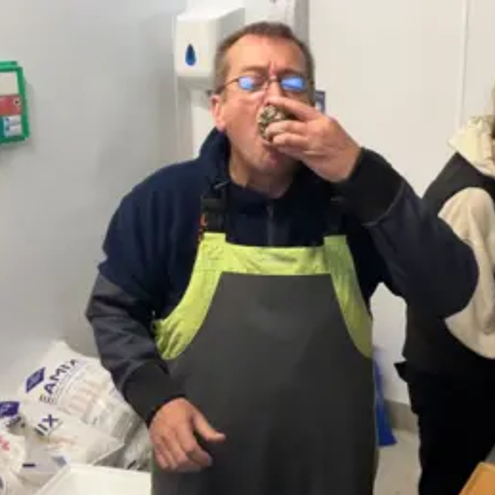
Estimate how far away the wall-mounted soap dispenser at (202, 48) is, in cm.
272.7
